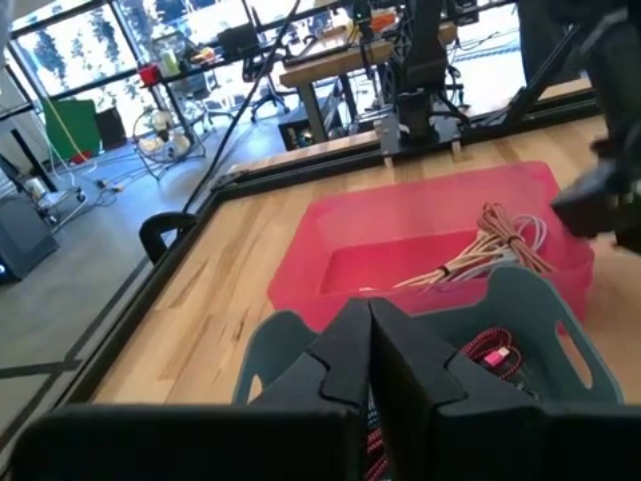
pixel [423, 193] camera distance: 48.6cm
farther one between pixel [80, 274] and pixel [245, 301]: pixel [80, 274]
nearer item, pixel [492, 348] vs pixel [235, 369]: pixel [492, 348]
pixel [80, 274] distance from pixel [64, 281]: 11.4cm
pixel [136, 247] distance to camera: 327.0cm
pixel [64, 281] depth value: 313.8cm
